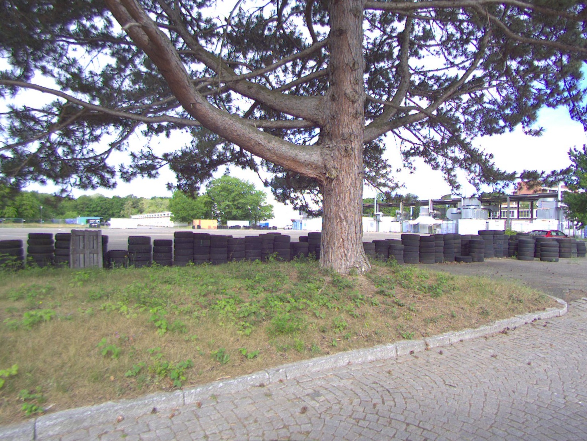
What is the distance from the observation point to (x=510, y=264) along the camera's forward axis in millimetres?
13791

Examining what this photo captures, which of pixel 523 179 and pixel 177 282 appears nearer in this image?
pixel 177 282

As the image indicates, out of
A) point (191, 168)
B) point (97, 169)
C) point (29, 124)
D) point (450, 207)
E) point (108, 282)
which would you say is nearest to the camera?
point (108, 282)

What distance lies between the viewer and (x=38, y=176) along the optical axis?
8269mm

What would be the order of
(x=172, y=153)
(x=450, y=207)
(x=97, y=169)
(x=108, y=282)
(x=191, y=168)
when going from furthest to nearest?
(x=450, y=207) → (x=191, y=168) → (x=172, y=153) → (x=97, y=169) → (x=108, y=282)

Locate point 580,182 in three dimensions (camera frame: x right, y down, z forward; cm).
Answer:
(1697, -214, 2181)

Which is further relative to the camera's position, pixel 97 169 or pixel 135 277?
pixel 97 169

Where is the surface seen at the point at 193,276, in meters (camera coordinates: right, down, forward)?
(-2.19, 1.18, 7.86)

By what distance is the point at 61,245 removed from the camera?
9.79m

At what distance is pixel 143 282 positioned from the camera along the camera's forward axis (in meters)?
6.53

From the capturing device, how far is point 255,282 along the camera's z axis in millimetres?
7140

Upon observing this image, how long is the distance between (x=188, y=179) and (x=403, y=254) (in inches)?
351

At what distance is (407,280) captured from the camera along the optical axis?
6994 millimetres

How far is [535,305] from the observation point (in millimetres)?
6517

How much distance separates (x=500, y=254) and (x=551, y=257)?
2.11m

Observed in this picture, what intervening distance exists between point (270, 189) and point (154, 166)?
627 centimetres

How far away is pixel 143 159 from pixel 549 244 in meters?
20.8

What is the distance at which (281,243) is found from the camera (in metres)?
13.7

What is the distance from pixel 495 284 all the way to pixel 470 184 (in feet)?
15.5

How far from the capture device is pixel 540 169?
1154 cm

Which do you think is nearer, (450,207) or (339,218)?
(339,218)

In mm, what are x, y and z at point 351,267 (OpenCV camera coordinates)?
(1216, 944, 7585)

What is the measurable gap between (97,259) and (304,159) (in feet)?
21.8
